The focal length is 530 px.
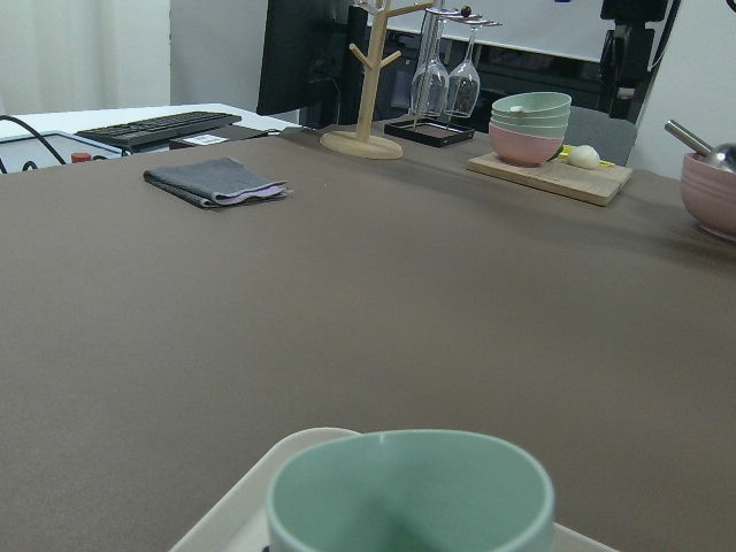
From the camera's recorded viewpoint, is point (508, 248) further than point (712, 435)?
Yes

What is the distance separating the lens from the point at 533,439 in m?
0.310

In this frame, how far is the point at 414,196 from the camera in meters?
0.735

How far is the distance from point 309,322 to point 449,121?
3.154 feet

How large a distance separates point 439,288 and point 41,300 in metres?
0.308

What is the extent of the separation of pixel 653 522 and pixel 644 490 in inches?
0.87

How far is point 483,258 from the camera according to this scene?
0.559 m

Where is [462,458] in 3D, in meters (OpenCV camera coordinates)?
(0.029, 0.055, 0.163)

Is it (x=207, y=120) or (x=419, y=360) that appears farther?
(x=207, y=120)

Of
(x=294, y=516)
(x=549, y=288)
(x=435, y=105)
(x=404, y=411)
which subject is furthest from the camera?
(x=435, y=105)

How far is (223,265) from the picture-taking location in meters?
0.453

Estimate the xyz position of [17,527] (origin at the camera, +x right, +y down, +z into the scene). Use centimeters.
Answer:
(-14.1, 10.0, 21.3)

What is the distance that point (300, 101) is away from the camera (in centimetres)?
106.6

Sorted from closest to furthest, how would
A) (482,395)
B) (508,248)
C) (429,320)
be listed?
(482,395)
(429,320)
(508,248)

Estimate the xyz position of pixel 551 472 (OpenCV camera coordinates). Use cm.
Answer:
(9.8, 10.4, 28.8)

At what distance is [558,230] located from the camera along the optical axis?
26.93 inches

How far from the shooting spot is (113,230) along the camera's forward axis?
0.482 metres

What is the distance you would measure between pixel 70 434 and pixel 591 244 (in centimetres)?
58.7

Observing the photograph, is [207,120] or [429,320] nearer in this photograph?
[429,320]

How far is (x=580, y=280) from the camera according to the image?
0.545 m

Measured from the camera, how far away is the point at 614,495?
279mm

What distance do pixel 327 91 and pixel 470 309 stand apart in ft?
2.844

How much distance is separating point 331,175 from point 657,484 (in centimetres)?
58.0
